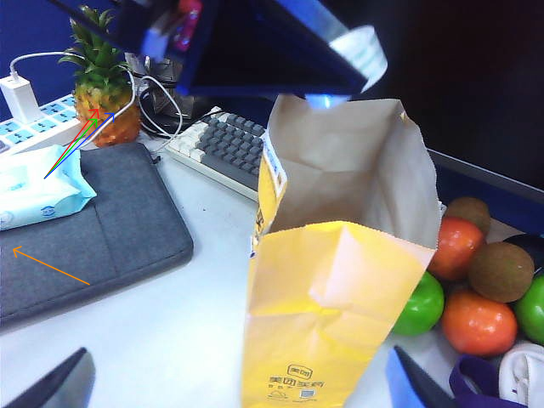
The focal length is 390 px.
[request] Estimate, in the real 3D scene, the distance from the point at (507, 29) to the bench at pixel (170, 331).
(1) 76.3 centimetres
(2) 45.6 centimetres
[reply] 2
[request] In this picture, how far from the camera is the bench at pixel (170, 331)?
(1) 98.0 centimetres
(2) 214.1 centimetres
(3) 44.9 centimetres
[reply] 3
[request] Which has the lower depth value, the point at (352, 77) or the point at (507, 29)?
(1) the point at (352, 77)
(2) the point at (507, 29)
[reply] 1
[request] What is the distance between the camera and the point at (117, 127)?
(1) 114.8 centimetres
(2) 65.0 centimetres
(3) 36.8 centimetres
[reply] 2
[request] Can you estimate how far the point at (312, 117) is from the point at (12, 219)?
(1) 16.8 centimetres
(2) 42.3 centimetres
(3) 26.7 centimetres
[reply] 2
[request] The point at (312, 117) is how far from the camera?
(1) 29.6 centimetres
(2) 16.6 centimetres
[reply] 1
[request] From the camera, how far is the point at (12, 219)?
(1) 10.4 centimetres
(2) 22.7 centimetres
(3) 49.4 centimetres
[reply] 3
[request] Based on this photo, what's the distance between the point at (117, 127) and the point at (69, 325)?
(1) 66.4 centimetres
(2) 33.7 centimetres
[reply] 2
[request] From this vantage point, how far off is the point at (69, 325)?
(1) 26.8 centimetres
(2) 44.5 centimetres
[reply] 2
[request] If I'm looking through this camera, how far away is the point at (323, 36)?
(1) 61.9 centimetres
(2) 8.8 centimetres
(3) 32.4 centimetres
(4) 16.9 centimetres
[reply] 4
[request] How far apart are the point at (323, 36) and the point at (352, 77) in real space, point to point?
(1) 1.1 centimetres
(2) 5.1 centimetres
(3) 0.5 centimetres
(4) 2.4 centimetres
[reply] 4
